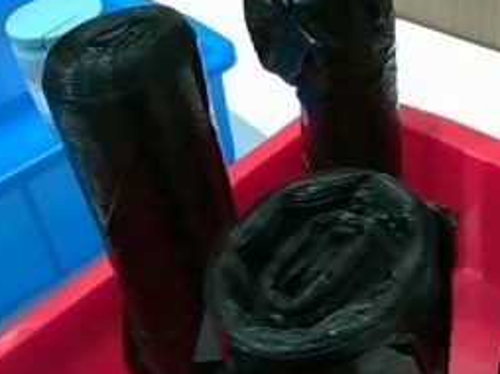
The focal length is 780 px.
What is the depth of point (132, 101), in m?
0.20
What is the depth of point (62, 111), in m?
0.21
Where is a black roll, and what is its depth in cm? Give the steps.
Position in the image: (331, 276)
Edge pixels: (229, 345), (449, 314)
Size in pixels = √((449 − 229)² + (345 − 314)²) = 222 px
Actual size ≈ 4.4 cm
Depth = focal length × actual size / size in pixels = 780 × 4.4 / 222 = 15.5 cm
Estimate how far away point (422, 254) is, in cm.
15.6
